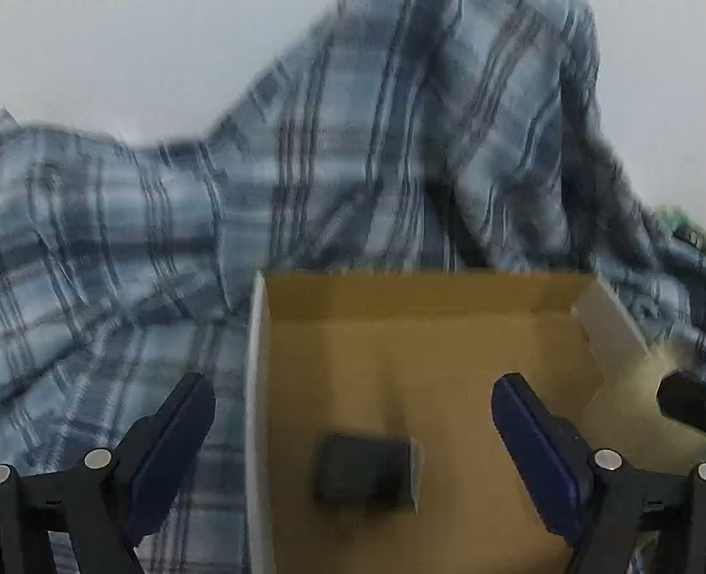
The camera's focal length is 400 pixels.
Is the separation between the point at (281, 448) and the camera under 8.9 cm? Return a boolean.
false

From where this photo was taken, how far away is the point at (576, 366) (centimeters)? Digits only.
24.2

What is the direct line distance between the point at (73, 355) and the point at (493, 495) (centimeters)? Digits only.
23.6

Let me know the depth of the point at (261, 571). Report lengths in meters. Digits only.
0.108

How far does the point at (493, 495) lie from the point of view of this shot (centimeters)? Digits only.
17.6

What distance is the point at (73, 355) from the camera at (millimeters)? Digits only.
176

